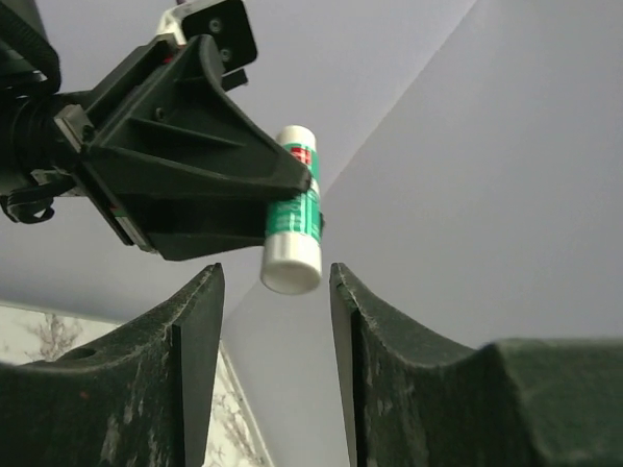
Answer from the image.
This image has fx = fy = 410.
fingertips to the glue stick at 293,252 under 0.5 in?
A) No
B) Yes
A

